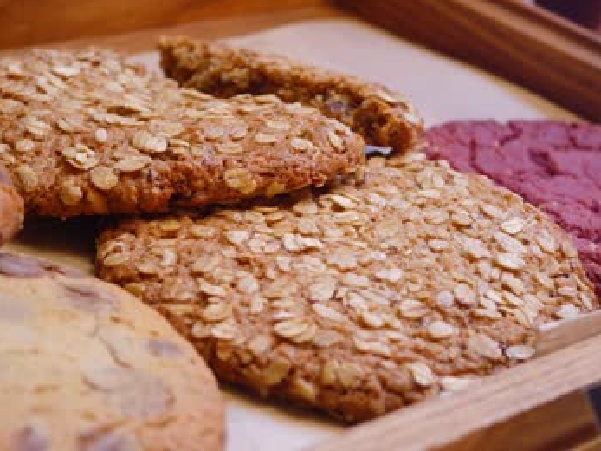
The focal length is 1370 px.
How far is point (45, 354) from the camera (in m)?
0.26
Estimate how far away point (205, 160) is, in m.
0.31
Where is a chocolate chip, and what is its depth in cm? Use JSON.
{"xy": [18, 266], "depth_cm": 28.0}
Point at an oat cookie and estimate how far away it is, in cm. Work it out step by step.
Location: (357, 287)
Edges: (108, 280), (586, 280)
Size in pixels = 586 - 108 = 478 px
Real size ≈ 10.4 cm
Depth = focal length · real size / size in pixels = 1370 · 10.4 / 478 = 29.8 cm
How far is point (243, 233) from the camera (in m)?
0.31
